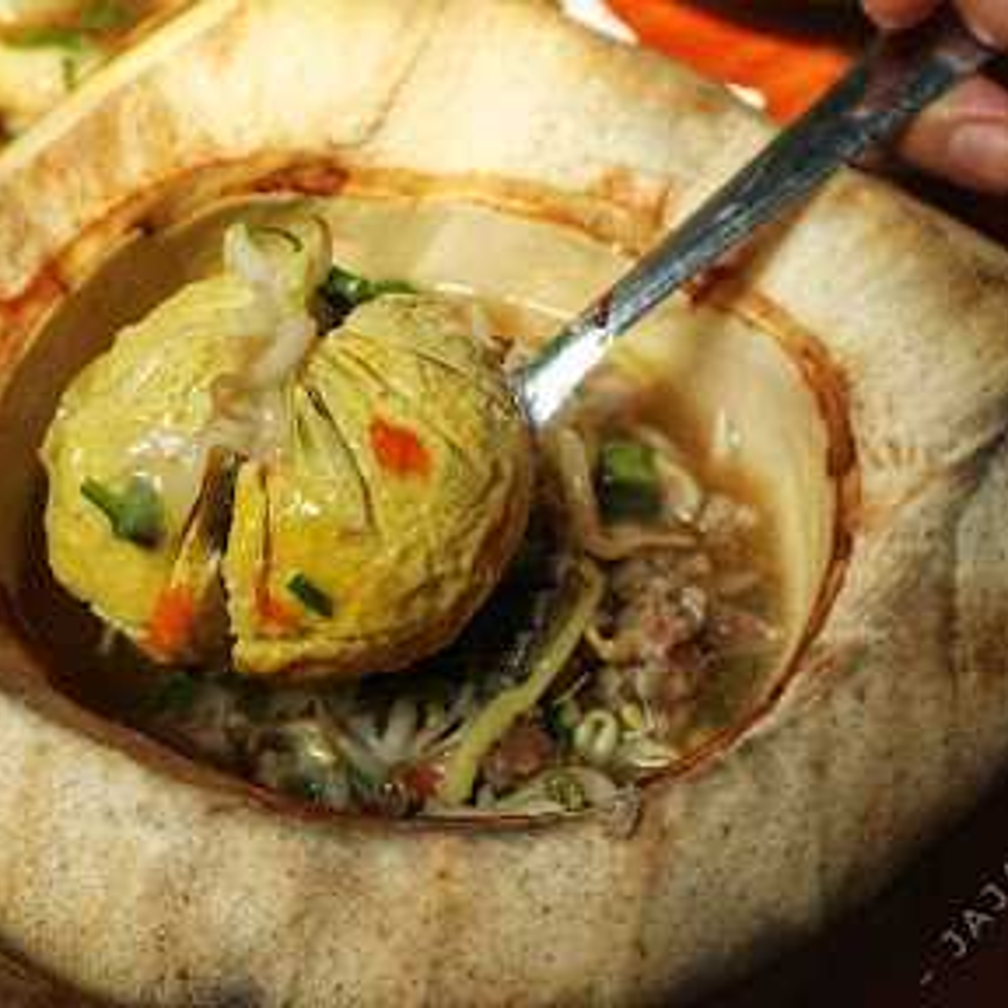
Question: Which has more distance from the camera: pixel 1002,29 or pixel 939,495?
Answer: Pixel 1002,29

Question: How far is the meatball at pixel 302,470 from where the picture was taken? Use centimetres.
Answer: About 33.1 centimeters

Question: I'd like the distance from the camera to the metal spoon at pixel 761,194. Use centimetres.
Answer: About 35.7 centimeters

